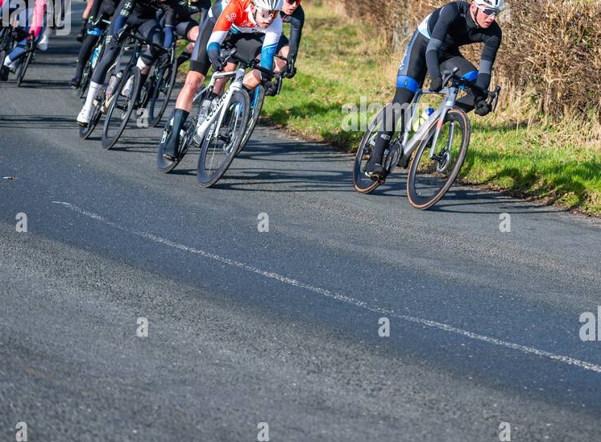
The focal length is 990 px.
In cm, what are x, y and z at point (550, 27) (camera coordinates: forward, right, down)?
(1315, 340, -263)

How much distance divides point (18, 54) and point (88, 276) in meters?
7.89

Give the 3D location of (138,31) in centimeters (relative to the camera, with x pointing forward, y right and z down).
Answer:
(1250, -203, -237)

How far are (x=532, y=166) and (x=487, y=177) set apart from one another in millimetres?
544

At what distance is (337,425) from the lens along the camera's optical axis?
15.8ft

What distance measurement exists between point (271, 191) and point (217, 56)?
156cm

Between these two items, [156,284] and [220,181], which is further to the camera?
[220,181]

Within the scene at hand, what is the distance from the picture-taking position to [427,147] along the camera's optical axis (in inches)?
397

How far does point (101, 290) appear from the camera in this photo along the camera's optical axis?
6951 millimetres

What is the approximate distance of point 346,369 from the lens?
18.2ft

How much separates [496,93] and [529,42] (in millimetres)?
4343

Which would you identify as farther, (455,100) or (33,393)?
(455,100)

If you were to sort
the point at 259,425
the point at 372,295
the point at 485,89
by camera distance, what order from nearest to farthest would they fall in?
the point at 259,425 → the point at 372,295 → the point at 485,89

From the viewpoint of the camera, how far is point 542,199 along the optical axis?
10.6m

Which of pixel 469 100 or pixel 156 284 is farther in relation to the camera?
pixel 469 100

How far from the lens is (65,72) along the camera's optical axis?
1994 cm

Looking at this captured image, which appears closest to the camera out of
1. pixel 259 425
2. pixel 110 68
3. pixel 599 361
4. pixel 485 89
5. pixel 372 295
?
pixel 259 425

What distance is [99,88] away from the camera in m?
12.8

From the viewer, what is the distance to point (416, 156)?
1009 cm

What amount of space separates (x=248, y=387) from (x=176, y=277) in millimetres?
2207

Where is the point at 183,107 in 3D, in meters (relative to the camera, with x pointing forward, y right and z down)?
(10.80, -1.26, -1.23)

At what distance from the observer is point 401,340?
6.08 m

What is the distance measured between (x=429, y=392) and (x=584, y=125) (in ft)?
26.6
